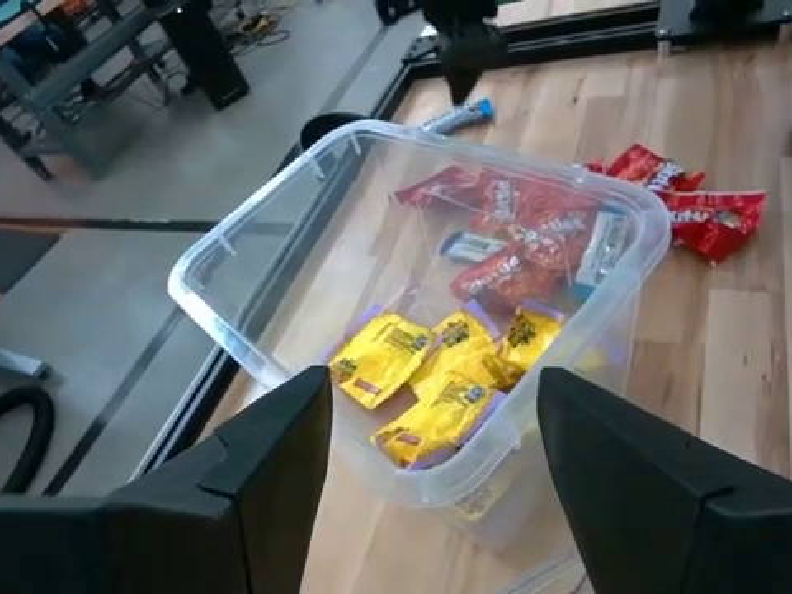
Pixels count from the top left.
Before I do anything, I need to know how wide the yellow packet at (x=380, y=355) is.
6.9 centimetres

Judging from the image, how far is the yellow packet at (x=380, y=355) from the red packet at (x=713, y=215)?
26.9 centimetres

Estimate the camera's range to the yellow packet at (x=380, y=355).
39.6 centimetres

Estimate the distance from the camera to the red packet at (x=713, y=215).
39.5 centimetres

